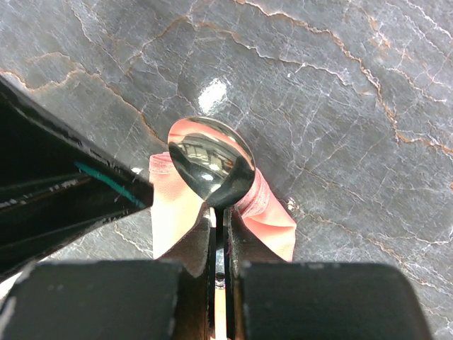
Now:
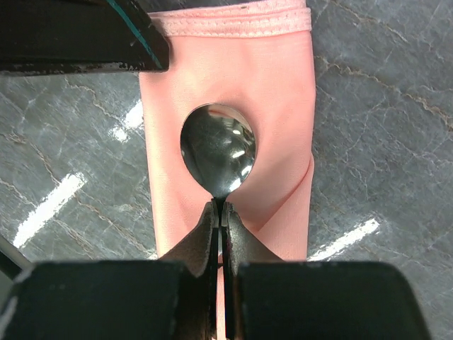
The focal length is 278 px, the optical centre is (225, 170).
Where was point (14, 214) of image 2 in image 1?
hidden
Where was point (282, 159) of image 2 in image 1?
hidden
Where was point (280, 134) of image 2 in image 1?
hidden
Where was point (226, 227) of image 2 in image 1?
on the gripper
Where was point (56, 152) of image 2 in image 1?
hidden
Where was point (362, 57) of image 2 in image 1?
[330, 210]
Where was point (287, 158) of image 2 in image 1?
hidden
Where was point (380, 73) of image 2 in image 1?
[345, 222]
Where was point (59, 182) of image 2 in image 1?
hidden
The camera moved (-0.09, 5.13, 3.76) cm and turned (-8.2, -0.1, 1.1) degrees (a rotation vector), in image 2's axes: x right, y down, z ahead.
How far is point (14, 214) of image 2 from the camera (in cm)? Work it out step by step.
Same point in image 1: hidden, so can't triangulate
Depth by eye ≈ 17.9 cm
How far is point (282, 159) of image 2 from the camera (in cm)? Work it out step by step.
Same point in image 1: hidden, so can't triangulate
Depth by eye ≈ 13.5 cm
